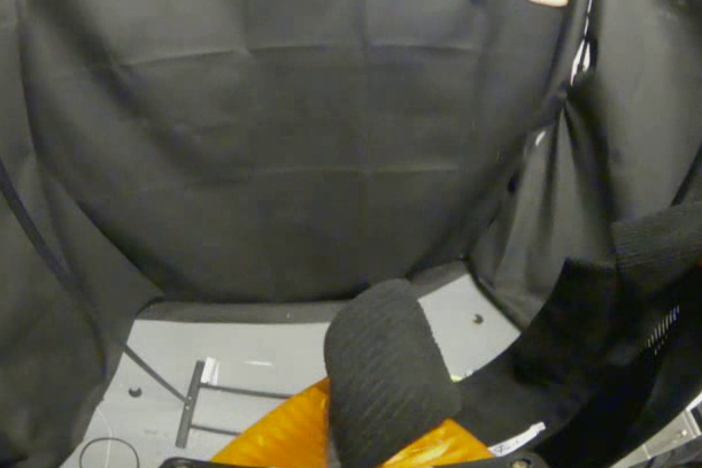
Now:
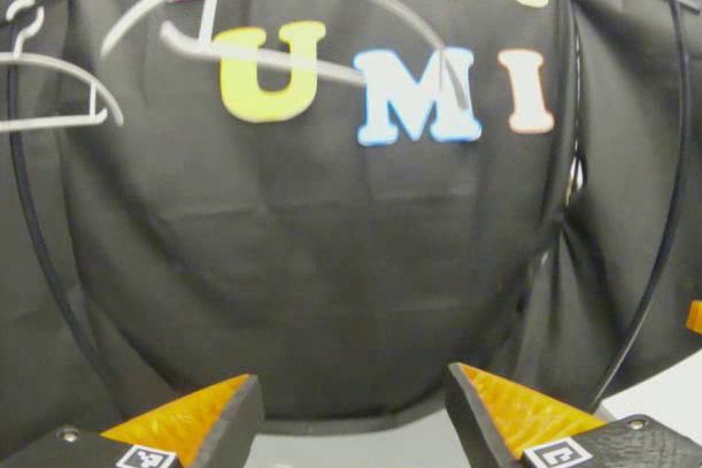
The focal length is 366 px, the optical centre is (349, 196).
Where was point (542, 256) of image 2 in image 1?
[539, 135]
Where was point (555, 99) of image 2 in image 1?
out of view
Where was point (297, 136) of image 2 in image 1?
out of view
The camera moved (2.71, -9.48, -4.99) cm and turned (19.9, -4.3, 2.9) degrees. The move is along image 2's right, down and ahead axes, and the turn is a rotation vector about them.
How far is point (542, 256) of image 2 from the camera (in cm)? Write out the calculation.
Match in image 1: (539, 135)
Lens distortion: too large to triangulate
Depth: about 83.9 cm
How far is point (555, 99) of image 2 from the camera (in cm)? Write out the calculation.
Match in image 1: out of view, so can't triangulate
Depth: about 75.8 cm
